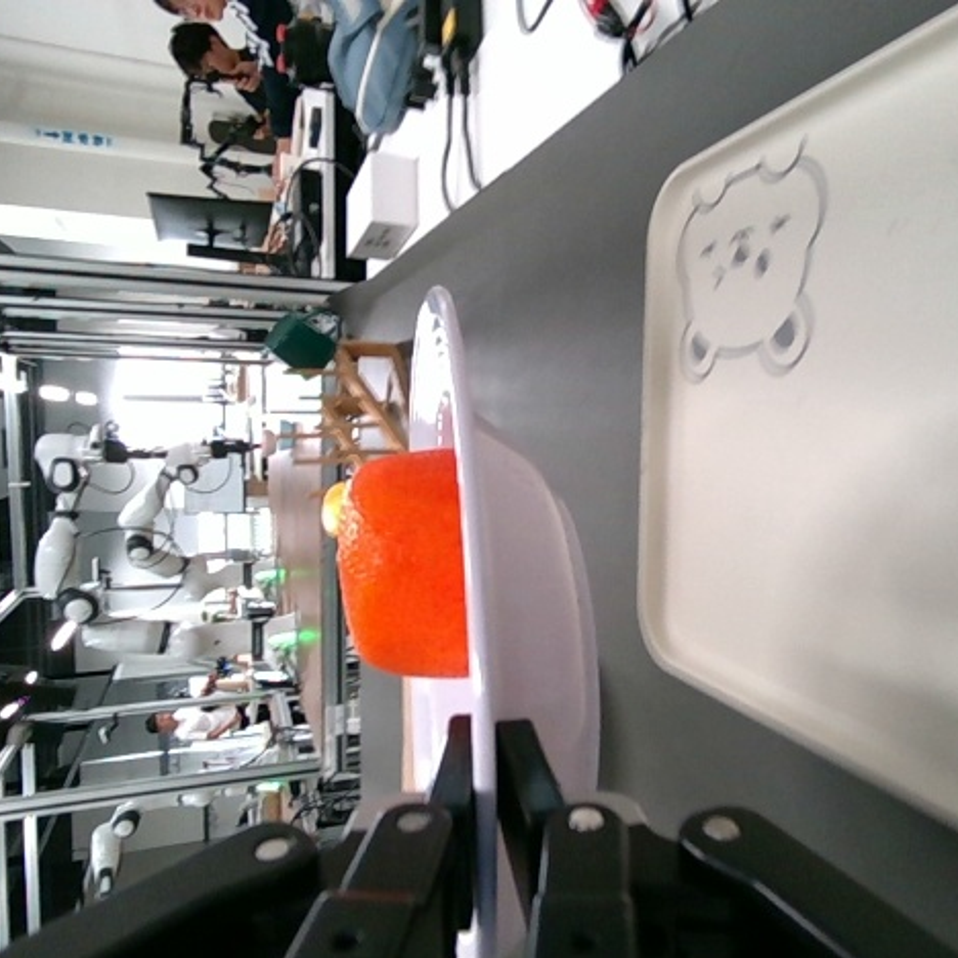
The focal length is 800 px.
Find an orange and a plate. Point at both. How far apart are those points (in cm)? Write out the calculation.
Orange: at (400, 520), depth ≈ 19.4 cm
Plate: at (527, 584), depth ≈ 15.7 cm
Gap in the image plane ≈ 3.3 cm
Depth gap = 19.4 - 15.7 = 3.7 cm
Straight-line distance = sqrt(gap in the image plane^2 + depth gap^2) = sqrt(3.3^2 + 3.7^2) = 5.0 cm
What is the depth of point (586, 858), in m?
0.108
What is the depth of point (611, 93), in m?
0.498
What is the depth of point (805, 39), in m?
0.332
